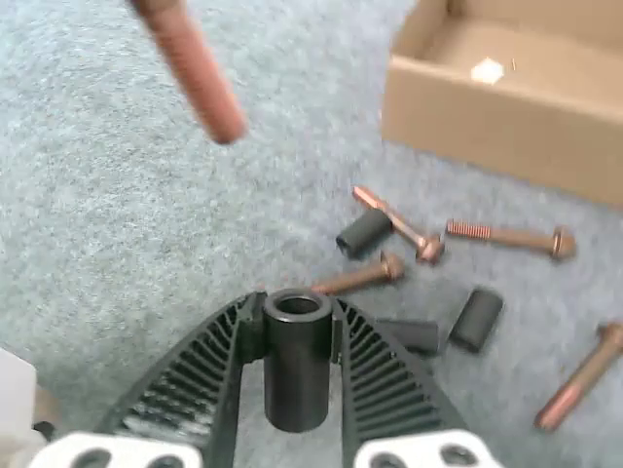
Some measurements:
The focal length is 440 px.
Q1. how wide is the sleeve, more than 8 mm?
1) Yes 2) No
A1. 1

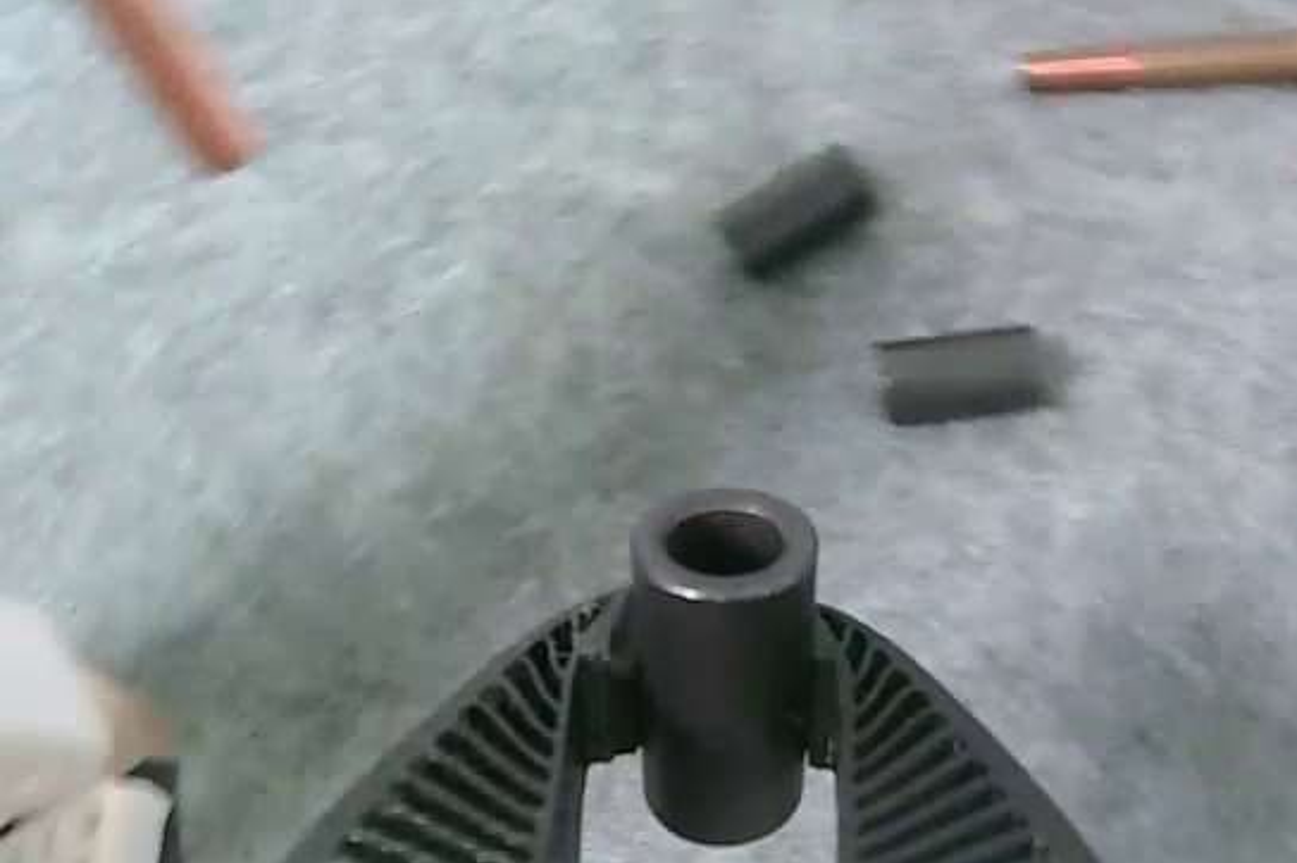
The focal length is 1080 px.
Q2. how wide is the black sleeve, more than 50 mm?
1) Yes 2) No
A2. 2

